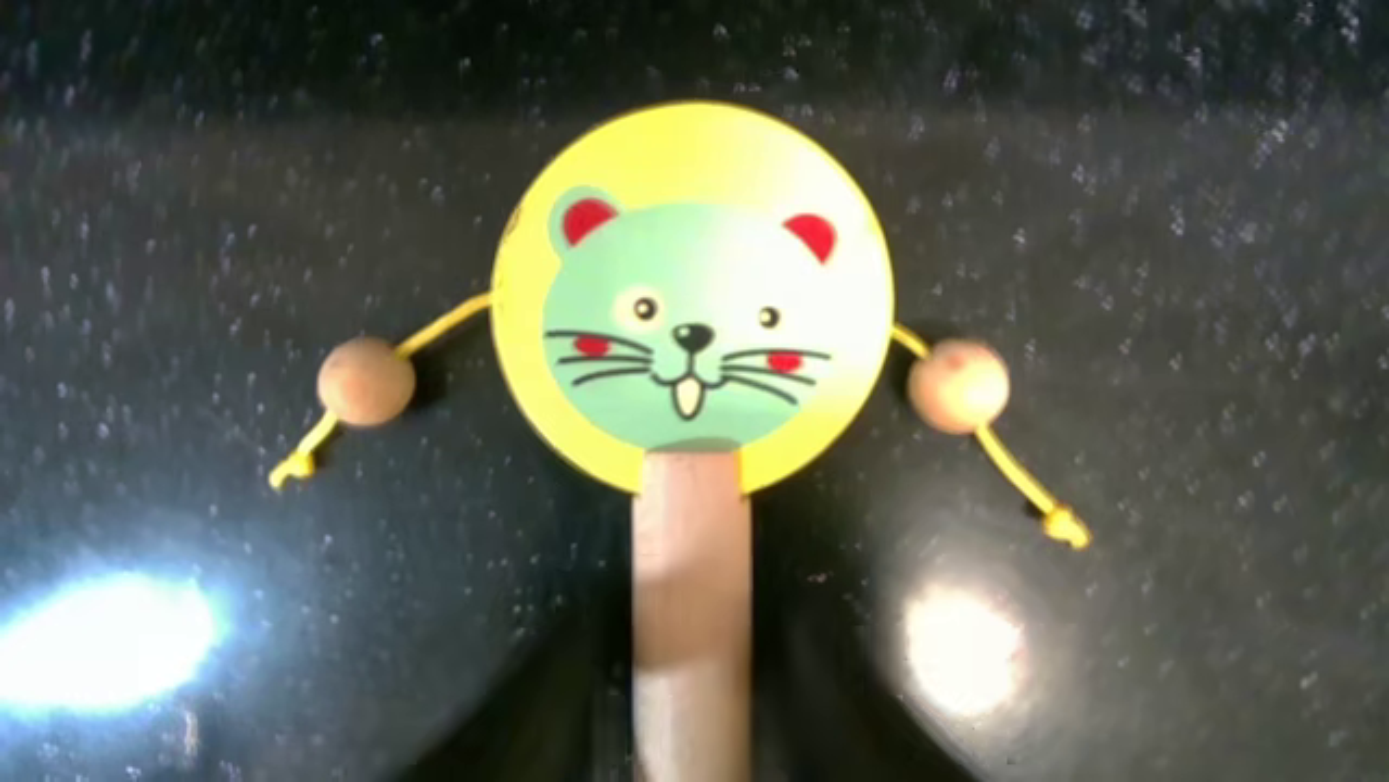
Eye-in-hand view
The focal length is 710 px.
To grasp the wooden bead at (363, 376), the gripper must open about 0.012 meters.
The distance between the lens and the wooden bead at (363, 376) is 0.092 meters.
